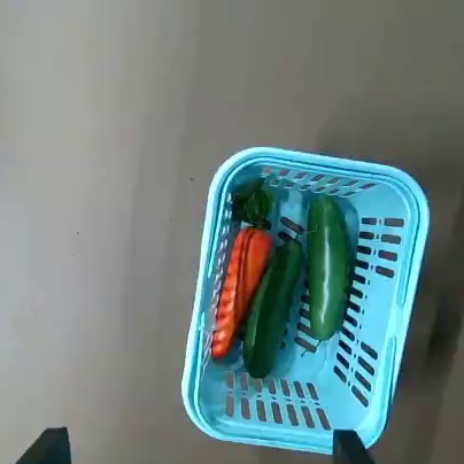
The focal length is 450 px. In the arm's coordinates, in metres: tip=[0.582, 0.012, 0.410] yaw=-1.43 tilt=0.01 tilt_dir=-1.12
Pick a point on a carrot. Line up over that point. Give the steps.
Carrot: at (237, 287)
Spot straight below the gripper: (220, 289)
Gap right in the picture ~ 0.018 m
Gap up in the picture ~ 0.001 m
Picture right, in the arm's axes = (cos(yaw), sin(yaw)) = (cos(-1.43), sin(-1.43)) = (0.140, -0.990)
Picture up, in the arm's axes = (-sin(yaw), cos(yaw)) = (0.990, 0.140)
Move = gap right * picture right + gap up * picture up = 0.018 * (0.140, -0.990) + 0.001 * (0.990, 0.140) = (0.004, -0.018) m
Target = tip + move = (0.582, 0.012) + (0.004, -0.018) = (0.586, -0.006) m
Distance to move = sqrt(0.004**2 + (-0.018)**2) = 0.018 m
Lined up to begin with (within 0.02 m)? 0.018 < 0.02, so yes
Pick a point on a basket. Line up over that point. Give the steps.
Basket: at (306, 296)
Spot straight below the gripper: (220, 289)
Gap right in the picture ~ 0.106 m
Gap up in the picture ~ -0.017 m
Picture right, in the arm's axes = (cos(yaw), sin(yaw)) = (cos(-1.43), sin(-1.43)) = (0.140, -0.990)
Picture up, in the arm's axes = (-sin(yaw), cos(yaw)) = (0.990, 0.140)
Move = gap right * picture right + gap up * picture up = 0.106 * (0.140, -0.990) + (-0.017) * (0.990, 0.140) = (-0.002, -0.107) m
Target = tip + move = (0.582, 0.012) + (-0.002, -0.107) = (0.580, -0.095) m
Distance to move = sqrt((-0.002)**2 + (-0.107)**2) = 0.107 m
Lined up to begin with (within 0.02 m)? 0.107 >= 0.02, so no
